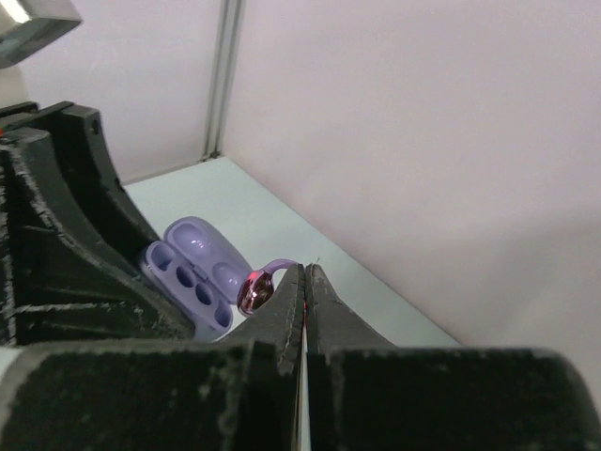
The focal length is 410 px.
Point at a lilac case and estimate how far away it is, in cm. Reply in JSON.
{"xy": [193, 265], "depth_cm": 21.5}
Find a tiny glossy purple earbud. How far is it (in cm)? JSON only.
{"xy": [257, 288], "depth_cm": 14.4}
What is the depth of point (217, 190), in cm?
79.7
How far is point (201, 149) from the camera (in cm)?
91.5
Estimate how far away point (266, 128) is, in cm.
79.8
